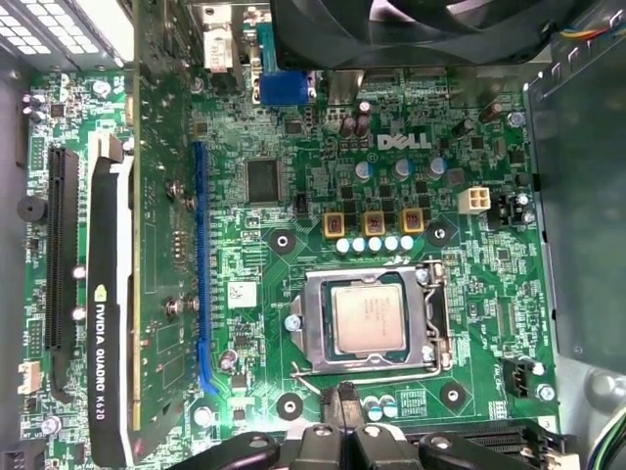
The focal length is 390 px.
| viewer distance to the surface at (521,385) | 17.2 cm. |
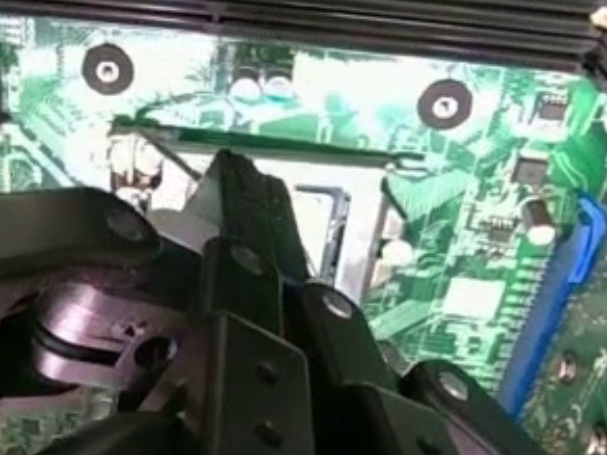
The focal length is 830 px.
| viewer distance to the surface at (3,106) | 18.6 cm. |
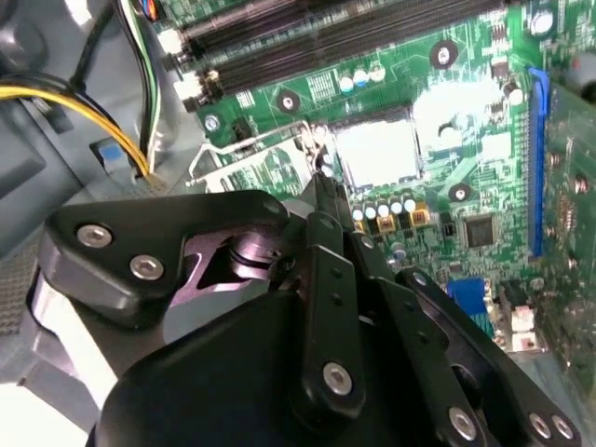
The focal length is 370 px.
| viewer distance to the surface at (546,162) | 17.0 cm. |
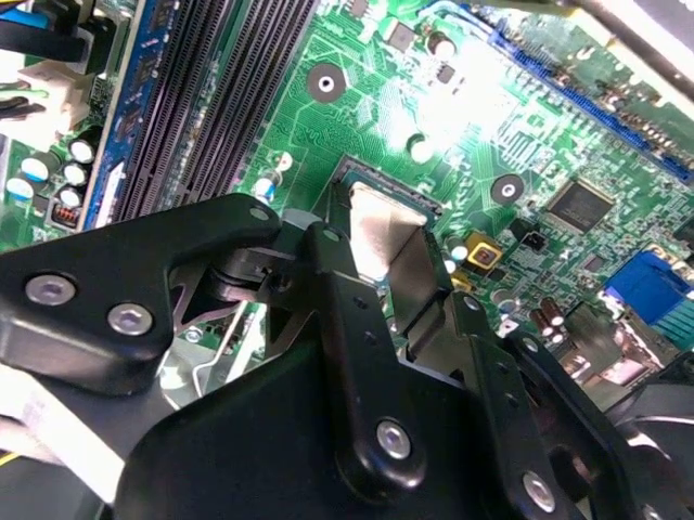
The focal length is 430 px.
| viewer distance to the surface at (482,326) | 11.5 cm. |
